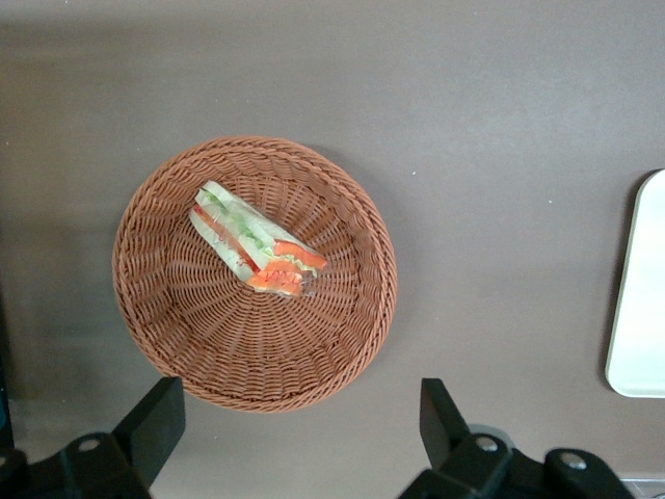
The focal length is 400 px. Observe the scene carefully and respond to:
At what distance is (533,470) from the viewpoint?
10.0 centimetres

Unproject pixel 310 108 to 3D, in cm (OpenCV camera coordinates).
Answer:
(-2.7, -15.4, 42.3)

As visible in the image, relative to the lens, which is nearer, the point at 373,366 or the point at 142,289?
the point at 142,289

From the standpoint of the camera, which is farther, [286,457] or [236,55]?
[286,457]

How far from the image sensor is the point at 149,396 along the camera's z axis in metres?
0.129

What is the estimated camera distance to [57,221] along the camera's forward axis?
1.510ft

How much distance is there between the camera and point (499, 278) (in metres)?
0.457

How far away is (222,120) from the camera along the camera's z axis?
1.407ft

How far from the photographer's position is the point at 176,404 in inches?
5.56

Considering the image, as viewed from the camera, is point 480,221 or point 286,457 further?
point 286,457

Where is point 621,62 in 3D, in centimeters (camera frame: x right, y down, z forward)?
(28.7, -19.2, 40.2)

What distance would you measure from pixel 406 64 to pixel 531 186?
18.5 cm

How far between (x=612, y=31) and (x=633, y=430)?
17.97 inches

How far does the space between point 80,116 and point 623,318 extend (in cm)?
64.5

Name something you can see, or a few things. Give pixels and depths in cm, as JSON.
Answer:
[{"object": "basket", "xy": [156, 311], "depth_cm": 44.9}, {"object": "sandwich", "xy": [256, 250], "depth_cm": 33.7}]

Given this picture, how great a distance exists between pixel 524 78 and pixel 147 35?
0.390 m

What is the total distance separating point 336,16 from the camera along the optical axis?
0.403 meters

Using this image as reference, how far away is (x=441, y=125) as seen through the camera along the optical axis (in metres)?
0.422
